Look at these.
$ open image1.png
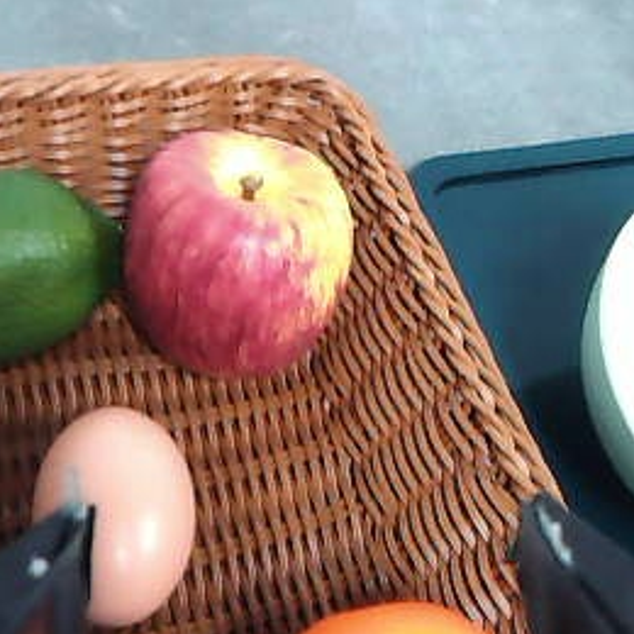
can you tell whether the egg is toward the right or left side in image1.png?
Left
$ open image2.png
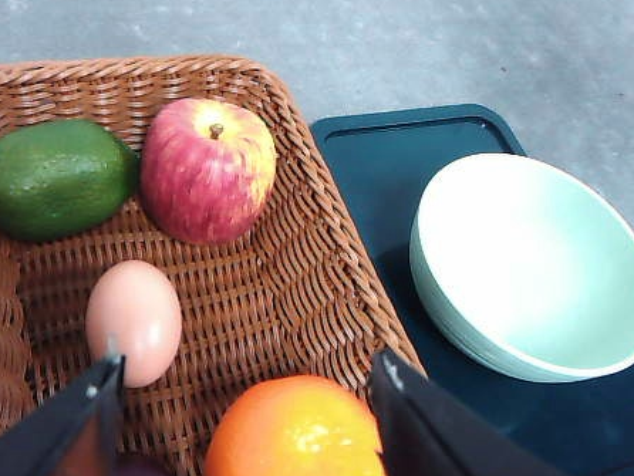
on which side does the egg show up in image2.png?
Left
